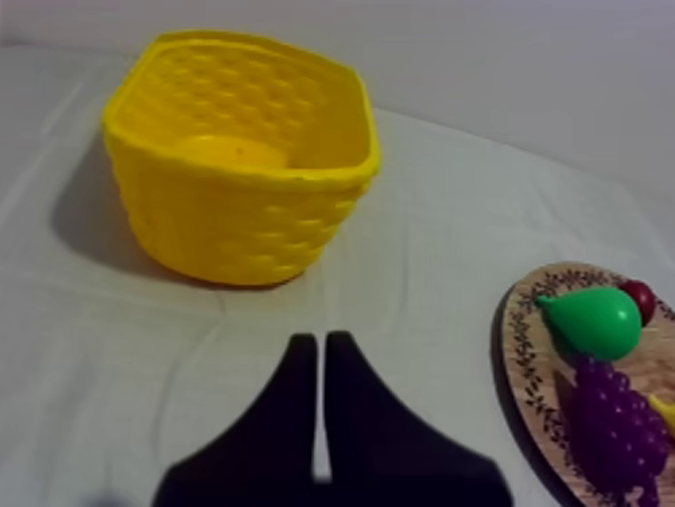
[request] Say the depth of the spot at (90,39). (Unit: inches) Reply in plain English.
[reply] The camera is separated from the spot at (90,39) by 24.1in.
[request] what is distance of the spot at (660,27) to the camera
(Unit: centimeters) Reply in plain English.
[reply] The range from the camera to the spot at (660,27) is 62.1cm.
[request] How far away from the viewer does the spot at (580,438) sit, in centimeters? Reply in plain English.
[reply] The spot at (580,438) lies at roughly 34.0cm from the camera.
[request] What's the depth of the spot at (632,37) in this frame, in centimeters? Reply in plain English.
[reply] The spot at (632,37) is at a depth of 63.3cm.
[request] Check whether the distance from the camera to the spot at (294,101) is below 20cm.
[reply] no
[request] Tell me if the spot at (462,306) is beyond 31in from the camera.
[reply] no
